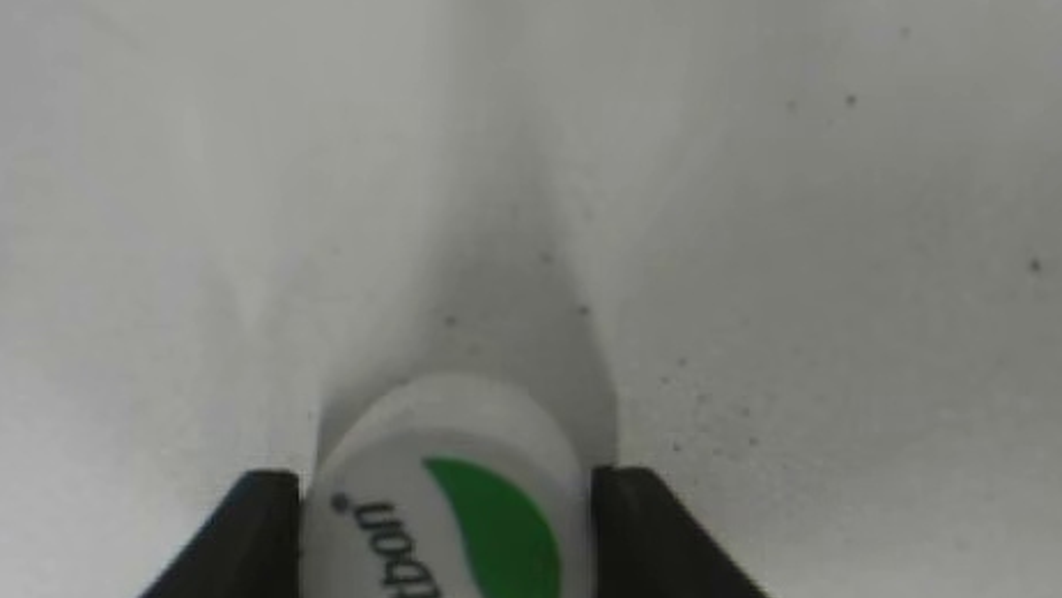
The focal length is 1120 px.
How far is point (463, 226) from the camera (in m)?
0.12
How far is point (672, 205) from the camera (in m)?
0.11
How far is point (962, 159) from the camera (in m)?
0.11
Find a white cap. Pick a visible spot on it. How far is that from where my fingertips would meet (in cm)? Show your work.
Where the fingertips would meet: pixel (450, 551), depth ≈ 12.1 cm
White cap: pixel (449, 576), depth ≈ 10.9 cm
Forward = object depth − fingertip depth = 10.9 − 12.1 = -1.2 cm
Right of the fingertips ≈ 0.0 cm
Down from the fingertips ≈ 0.0 cm
Straight-line distance = √(forward² + right² + down²) = √((-1.2)² + 0.0² + 0.0²) = 1.2 cm
